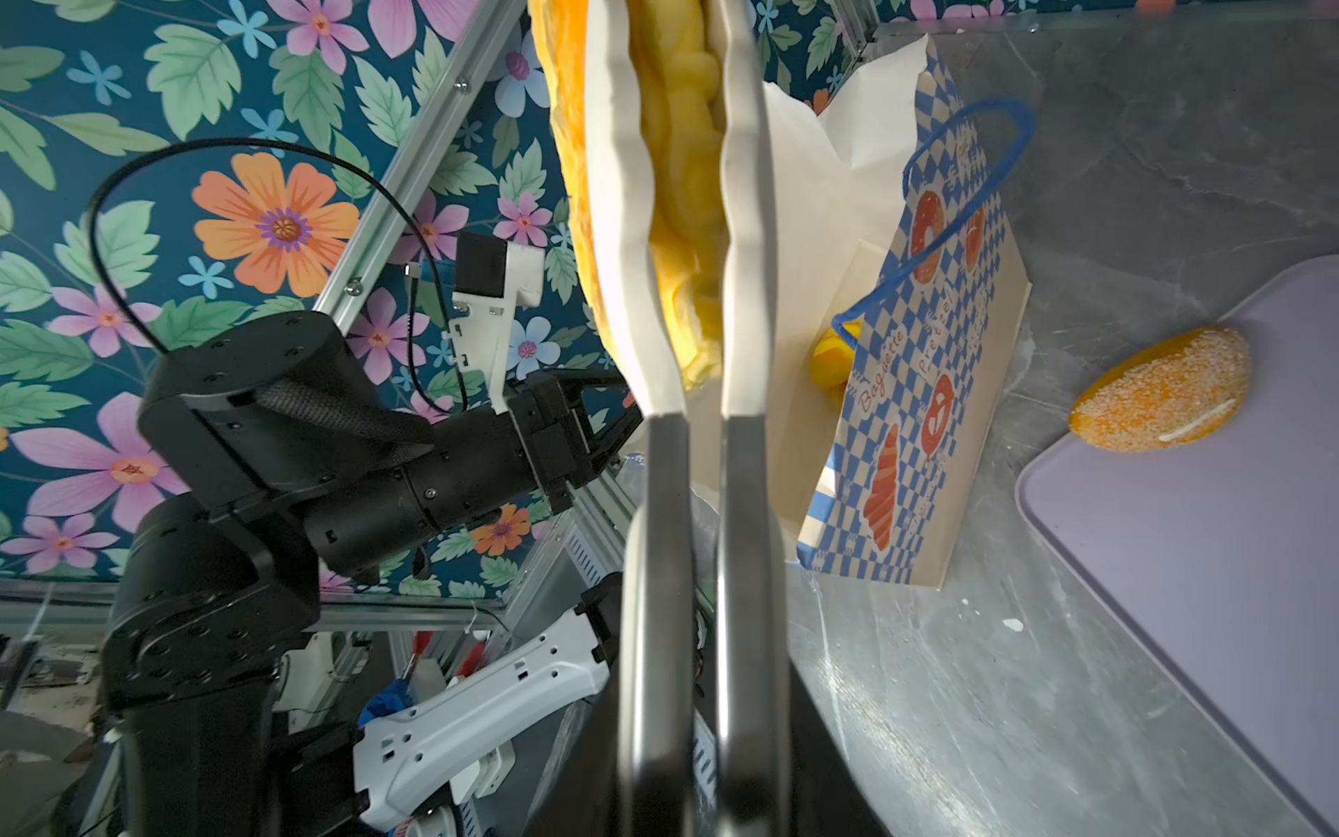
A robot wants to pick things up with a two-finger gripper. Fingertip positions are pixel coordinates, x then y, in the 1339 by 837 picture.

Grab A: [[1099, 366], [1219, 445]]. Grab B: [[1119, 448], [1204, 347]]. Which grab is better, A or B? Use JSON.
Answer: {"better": "A", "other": "too_narrow"}

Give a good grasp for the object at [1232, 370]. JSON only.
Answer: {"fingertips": [[1114, 356], [1220, 444]]}

